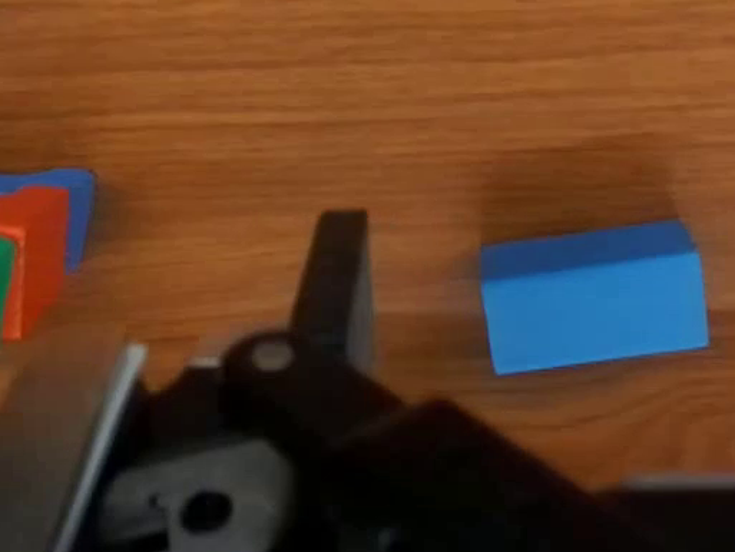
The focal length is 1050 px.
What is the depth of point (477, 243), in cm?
31.1
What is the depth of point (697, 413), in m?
0.324
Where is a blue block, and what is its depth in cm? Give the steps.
Location: (592, 296)
Edges: (484, 311), (703, 281)
Size in the image = sqrt((703 - 484)^2 + (311 - 281)^2) = 221 px
True size ≈ 5.9 cm
Depth = focal length * true size / size in the image = 1050 * 5.9 / 221 = 28.0 cm
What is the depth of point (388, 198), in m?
0.308
